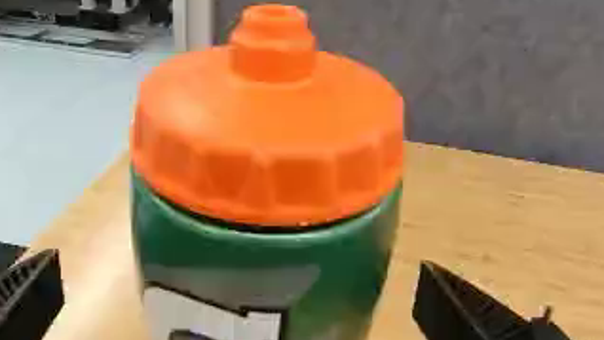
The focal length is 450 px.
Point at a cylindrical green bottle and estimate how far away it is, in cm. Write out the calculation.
Position in the image: (264, 133)
Edges: (143, 280), (382, 280)
Apparent size = 382 - 143 = 239 px
True size ≈ 6.8 cm
Distance from the camera = focal length × true size / apparent size = 450 × 6.8 / 239 = 12.8 cm
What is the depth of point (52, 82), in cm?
232.4
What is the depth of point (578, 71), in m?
0.44
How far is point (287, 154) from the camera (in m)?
0.12
